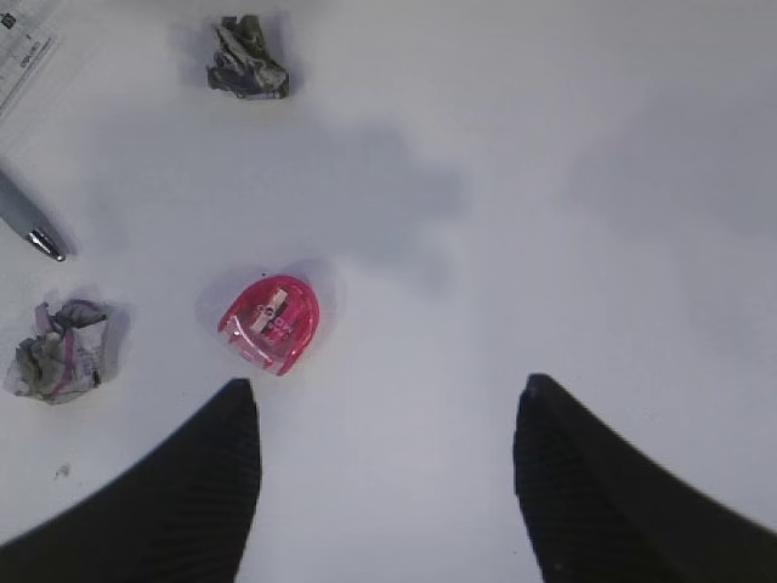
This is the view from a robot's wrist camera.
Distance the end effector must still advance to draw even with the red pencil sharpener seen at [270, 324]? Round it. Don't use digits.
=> twelve centimetres
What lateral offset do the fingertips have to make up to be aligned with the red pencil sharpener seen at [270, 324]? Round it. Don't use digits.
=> left by five centimetres
